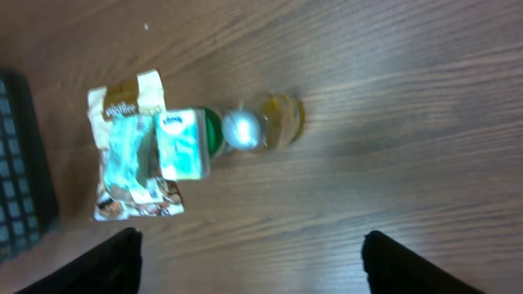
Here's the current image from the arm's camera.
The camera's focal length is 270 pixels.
> Distance from the end of the fingers to the small teal pack at column 181, row 123, please. Give it in centimeters. Roughly is fine. Digits only.
21
> How far is the bottle at column 262, row 126 in front of your fingers, counting only the gripper's forward direction? Give it in centimeters. Roughly is fine. Digits only.
12
